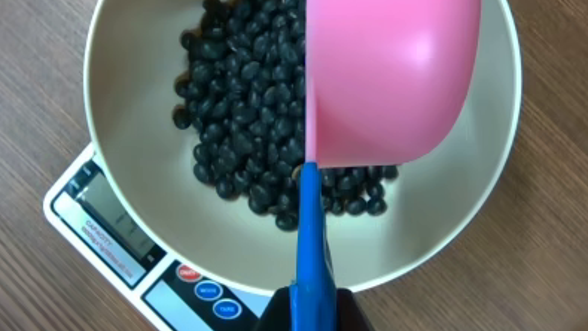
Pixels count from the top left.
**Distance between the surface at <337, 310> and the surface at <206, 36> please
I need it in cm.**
Looks like 18.2 cm.

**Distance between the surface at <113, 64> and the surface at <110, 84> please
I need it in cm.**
Looks like 0.8 cm.

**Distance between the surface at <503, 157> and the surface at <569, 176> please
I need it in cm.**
Looks like 13.1 cm.

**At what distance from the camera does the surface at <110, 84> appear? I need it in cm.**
19.8 cm, roughly.

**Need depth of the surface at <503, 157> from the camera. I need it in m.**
Close to 0.178 m.

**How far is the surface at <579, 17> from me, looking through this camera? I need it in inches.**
I'd say 10.8 in.

